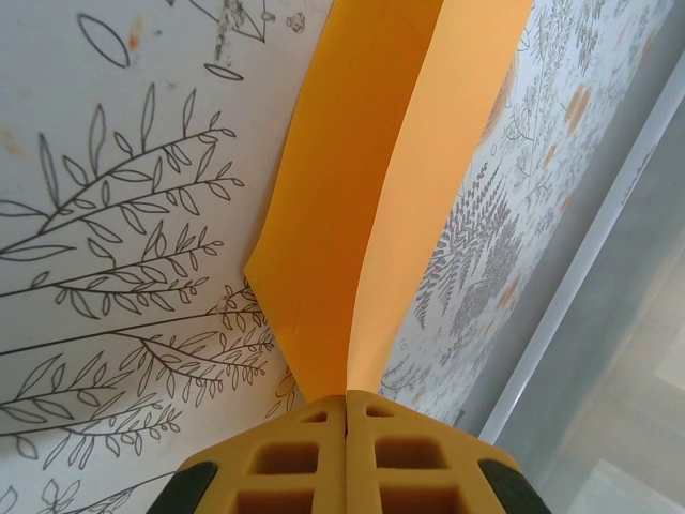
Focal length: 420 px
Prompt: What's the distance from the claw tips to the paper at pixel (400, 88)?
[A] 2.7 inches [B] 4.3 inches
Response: A

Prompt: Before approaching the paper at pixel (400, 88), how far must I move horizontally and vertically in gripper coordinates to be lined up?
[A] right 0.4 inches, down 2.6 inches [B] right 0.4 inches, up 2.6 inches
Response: B

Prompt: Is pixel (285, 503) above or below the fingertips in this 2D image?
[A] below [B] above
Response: A

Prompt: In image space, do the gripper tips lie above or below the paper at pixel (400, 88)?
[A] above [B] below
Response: B

